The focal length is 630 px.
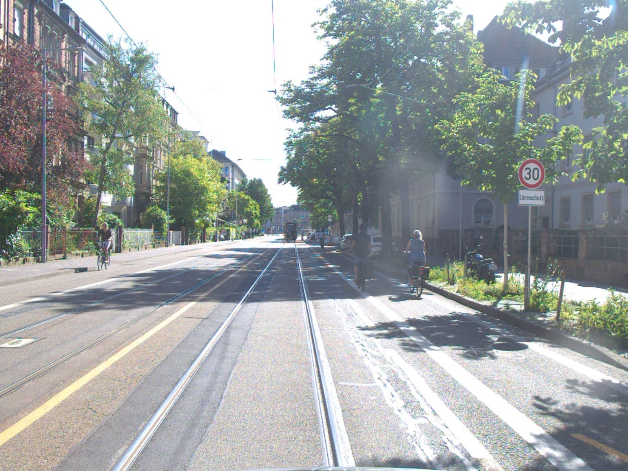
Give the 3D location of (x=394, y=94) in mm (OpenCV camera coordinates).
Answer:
(3599, -5989, 28254)

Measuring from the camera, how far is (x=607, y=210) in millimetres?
31055

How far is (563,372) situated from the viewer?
24.8 ft

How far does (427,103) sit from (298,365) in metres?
23.2

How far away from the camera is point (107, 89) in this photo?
43.3 meters

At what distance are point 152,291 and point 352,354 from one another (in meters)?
9.05

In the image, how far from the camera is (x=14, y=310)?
12.1 meters

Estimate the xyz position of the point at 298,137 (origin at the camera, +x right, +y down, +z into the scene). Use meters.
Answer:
(-1.21, -7.43, 50.60)

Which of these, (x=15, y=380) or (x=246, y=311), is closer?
(x=15, y=380)

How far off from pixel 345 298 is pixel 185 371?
8.52 metres

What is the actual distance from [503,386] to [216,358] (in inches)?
134

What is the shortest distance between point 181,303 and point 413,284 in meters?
7.15

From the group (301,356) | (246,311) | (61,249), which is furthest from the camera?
(61,249)

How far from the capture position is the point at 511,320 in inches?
483

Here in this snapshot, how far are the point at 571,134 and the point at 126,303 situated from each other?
10.9 meters

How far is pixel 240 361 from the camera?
7.65m

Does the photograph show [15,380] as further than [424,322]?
No

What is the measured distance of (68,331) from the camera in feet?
31.4

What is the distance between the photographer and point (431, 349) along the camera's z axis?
8.56 m

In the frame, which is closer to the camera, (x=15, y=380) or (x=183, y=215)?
(x=15, y=380)

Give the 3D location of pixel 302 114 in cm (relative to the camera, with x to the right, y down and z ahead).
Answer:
(-65, -625, 3417)

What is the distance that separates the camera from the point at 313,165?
56.2 m

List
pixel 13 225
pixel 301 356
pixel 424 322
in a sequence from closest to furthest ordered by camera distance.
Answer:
pixel 301 356 < pixel 424 322 < pixel 13 225
